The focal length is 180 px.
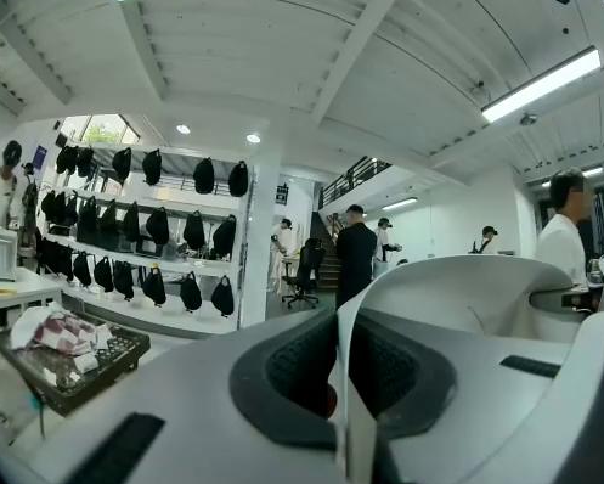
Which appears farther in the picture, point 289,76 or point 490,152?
point 490,152

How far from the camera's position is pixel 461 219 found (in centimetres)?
281.1

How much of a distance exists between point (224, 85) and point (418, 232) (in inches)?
181.09

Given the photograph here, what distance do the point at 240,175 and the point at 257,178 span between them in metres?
0.61

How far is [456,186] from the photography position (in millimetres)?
2886

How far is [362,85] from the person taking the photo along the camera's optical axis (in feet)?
4.56

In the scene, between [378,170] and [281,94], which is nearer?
[281,94]

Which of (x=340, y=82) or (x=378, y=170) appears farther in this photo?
(x=378, y=170)

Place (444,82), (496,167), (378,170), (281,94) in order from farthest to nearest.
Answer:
(378,170) → (496,167) → (281,94) → (444,82)

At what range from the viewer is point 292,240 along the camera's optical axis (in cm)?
418.4

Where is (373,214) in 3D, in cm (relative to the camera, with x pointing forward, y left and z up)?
(506.5, -209.7, 78.9)

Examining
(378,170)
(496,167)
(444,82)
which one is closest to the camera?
(444,82)

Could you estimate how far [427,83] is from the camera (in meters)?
1.12

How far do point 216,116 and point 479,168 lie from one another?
425.7 centimetres

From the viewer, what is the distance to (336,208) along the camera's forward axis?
5644 mm

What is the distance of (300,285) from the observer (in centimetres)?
289.9

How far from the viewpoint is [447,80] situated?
999 millimetres

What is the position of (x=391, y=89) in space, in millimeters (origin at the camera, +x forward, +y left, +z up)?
(1334, -864, 1536)

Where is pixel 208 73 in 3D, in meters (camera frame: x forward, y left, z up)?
(1.385, 1.051, 1.691)

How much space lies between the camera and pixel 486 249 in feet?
6.36

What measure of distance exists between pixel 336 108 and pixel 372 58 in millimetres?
766

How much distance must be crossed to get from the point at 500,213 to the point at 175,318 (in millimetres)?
4493

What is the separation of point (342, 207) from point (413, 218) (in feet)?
7.10
